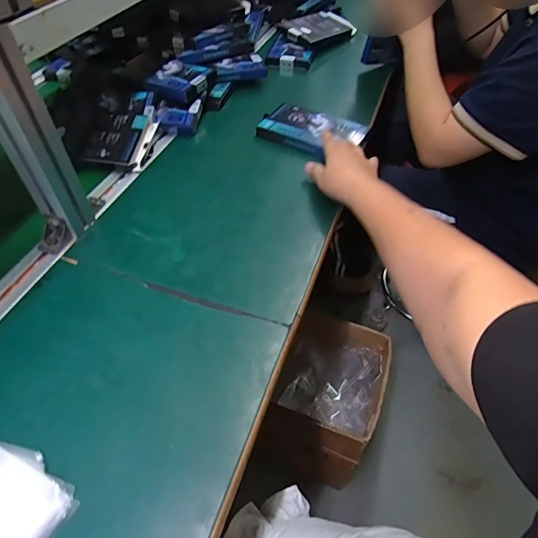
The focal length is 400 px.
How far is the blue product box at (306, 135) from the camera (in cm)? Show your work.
Edges: (263, 117), (360, 144)
True size ≈ 16.5 cm
Size in the image = √((360 − 263)² + (144 − 117)²) = 101 px
Distance = focal length × true size / size in the image = 400 × 16.5 / 101 = 65.3 cm
